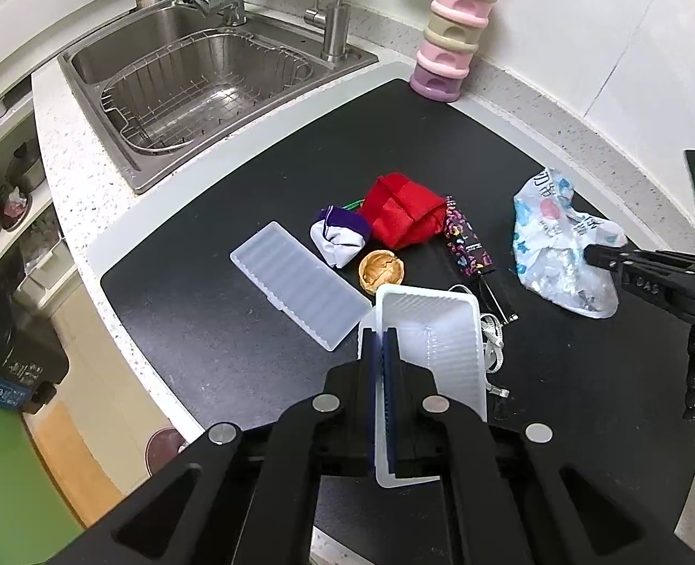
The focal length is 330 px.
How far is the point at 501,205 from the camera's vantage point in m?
0.316

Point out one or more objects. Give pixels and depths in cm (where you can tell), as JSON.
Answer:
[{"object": "bag", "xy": [548, 232], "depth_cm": 24.4}, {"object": "white plastic tray", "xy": [432, 334], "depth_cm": 16.7}, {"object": "red cloth", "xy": [405, 216], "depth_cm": 24.0}, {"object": "small golden cup", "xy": [381, 271], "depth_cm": 25.4}, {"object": "purple-white wad", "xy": [341, 237], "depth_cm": 24.0}, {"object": "ribbed clear lid", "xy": [298, 286]}]

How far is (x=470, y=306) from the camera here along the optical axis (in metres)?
0.151

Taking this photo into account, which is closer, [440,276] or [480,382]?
[480,382]

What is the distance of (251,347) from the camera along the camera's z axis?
0.755ft

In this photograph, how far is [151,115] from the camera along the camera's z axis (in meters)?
0.494

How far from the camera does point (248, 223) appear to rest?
0.276 meters

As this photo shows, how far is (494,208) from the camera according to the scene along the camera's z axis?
312 mm

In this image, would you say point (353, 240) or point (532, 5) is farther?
point (532, 5)

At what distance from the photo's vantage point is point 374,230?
0.254 meters

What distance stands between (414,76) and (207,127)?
0.385 m

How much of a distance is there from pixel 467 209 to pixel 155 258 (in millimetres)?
295

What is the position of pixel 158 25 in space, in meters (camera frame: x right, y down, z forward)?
(-0.553, -0.691, 0.597)

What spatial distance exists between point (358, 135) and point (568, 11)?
0.328 m

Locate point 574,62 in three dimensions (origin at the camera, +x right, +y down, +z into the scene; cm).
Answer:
(29.0, -28.2, 28.1)

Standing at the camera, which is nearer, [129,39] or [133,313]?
[133,313]

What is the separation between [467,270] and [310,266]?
0.129 m

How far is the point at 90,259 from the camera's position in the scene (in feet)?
0.801
